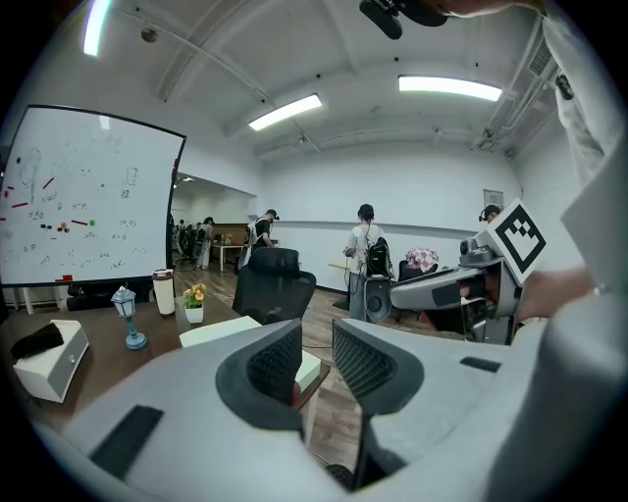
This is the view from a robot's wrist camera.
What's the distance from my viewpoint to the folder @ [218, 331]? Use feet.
1.2
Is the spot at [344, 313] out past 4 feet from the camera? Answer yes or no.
yes
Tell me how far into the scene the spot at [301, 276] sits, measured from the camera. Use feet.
2.8
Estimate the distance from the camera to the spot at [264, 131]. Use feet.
8.6
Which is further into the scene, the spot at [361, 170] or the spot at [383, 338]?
spot at [361, 170]
